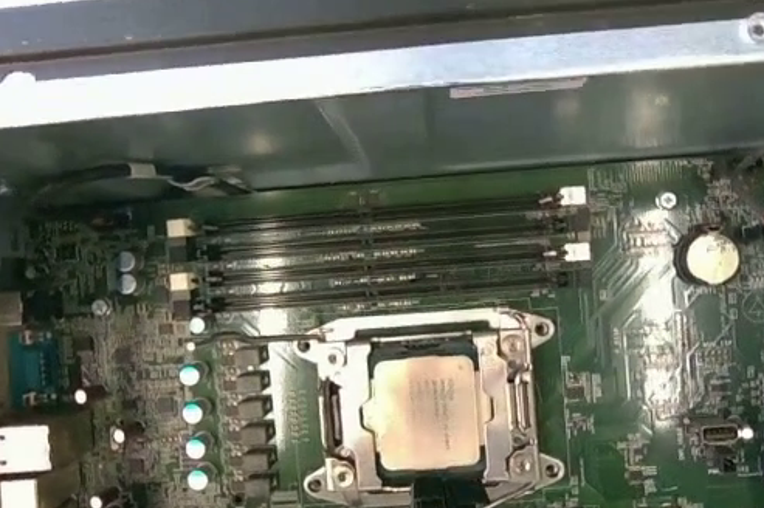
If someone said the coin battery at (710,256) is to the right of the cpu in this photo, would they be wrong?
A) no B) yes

A

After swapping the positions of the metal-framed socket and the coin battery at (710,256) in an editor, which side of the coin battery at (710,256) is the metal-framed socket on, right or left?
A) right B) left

A

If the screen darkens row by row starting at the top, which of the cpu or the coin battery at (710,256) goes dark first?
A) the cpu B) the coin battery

B

